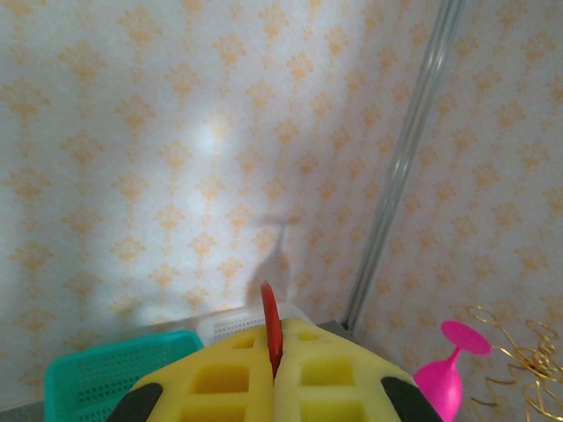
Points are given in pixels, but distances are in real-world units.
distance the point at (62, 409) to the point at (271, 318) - 64.0 centimetres
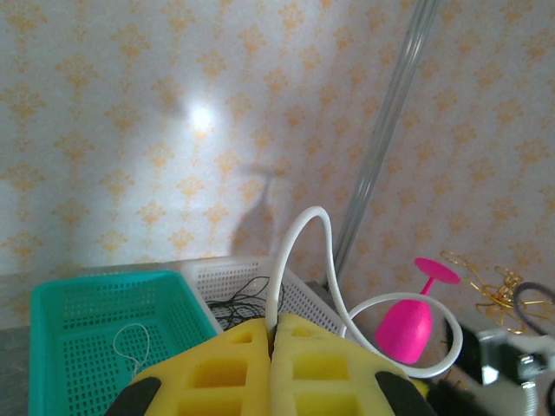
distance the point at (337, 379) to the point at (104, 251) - 70.0 centimetres
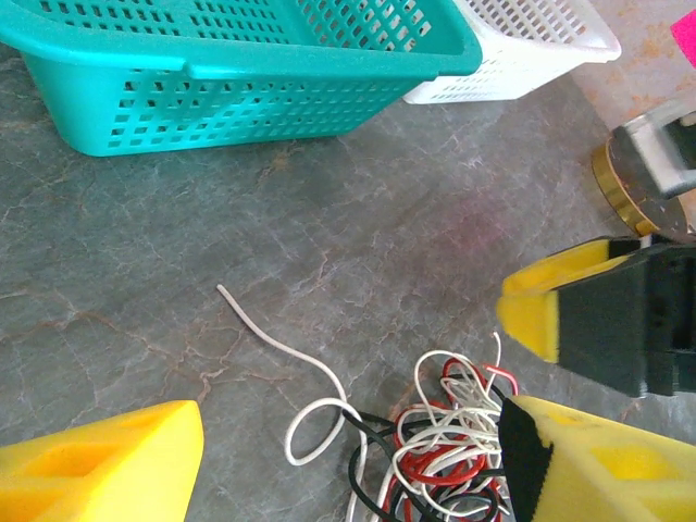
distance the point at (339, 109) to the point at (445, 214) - 13.2 centimetres
